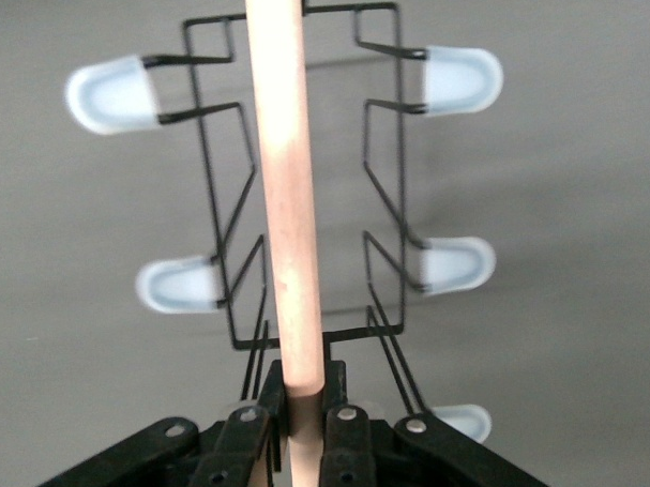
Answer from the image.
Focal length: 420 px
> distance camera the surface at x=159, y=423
The scene depth at the surface at x=159, y=423 is 4.5 inches.
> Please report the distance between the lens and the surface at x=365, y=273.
From the lens, the surface at x=365, y=273 is about 16.2 inches away.
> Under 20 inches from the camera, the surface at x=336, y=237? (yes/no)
Yes
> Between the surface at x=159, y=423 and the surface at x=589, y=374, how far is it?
Taking depth into account, the surface at x=589, y=374 and the surface at x=159, y=423 are 18.0 inches apart.
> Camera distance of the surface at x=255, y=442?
From the viewpoint of this photo, the surface at x=255, y=442 is 4.1 inches away.
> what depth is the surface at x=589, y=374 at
The camera sees the surface at x=589, y=374 at a depth of 16.7 inches.
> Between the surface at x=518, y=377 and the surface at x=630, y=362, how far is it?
The distance of the surface at x=630, y=362 from the surface at x=518, y=377 is about 4.5 inches.
